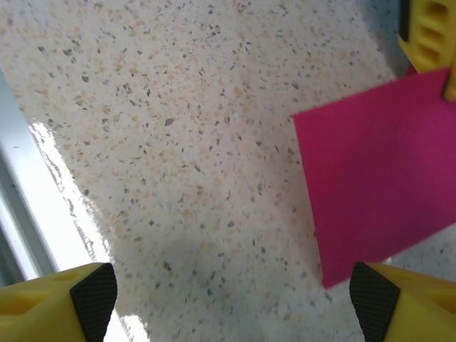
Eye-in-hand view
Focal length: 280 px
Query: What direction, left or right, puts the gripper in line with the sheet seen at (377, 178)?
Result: right
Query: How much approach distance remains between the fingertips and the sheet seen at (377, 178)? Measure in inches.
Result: 2.1
